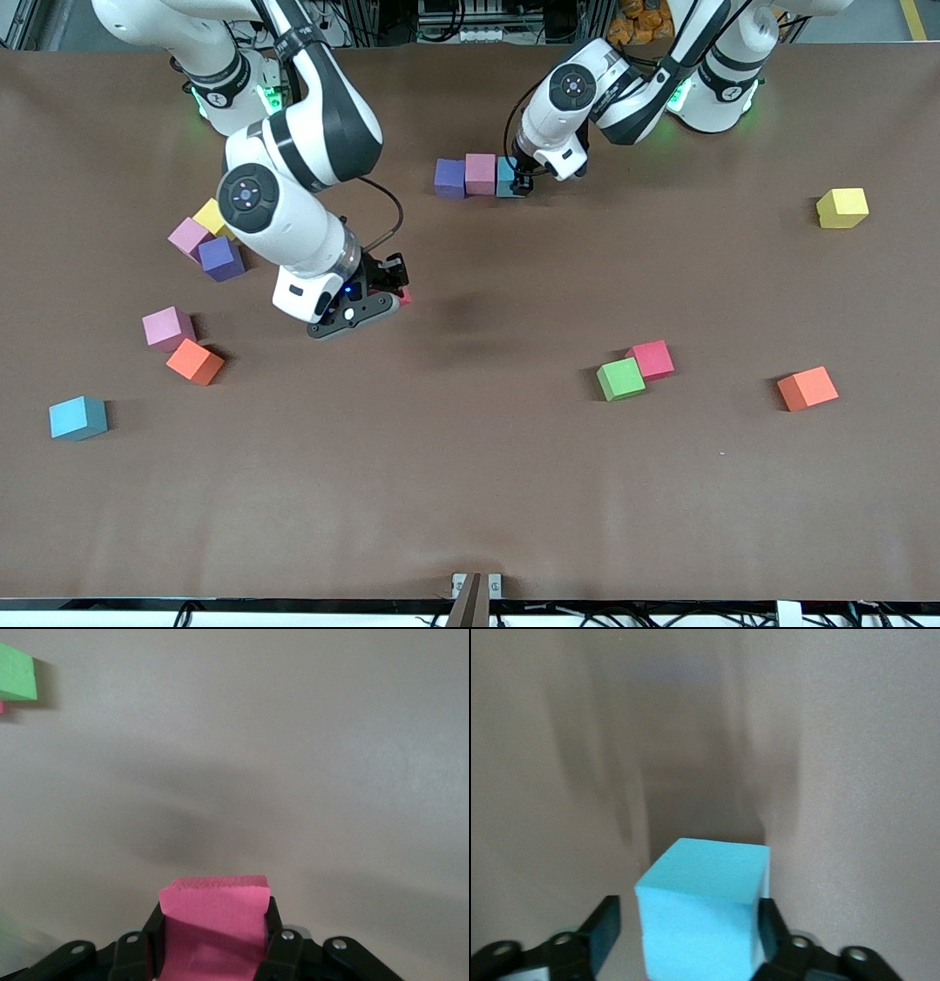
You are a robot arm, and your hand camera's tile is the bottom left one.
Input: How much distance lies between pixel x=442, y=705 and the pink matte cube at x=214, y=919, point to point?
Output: Around 32.0 cm.
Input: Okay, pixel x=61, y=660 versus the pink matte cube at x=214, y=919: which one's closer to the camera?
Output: Should be the pink matte cube at x=214, y=919.
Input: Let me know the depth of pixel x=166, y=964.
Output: I'd estimate 14.1 cm.
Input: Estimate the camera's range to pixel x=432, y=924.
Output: Around 32.7 cm.
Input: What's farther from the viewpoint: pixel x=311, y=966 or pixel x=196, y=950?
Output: Pixel x=196, y=950 is further.
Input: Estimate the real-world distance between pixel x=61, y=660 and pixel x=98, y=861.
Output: Roughly 28.7 cm.
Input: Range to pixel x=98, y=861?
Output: I'd estimate 41.9 cm.
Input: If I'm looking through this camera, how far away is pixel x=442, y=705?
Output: About 29.6 cm.
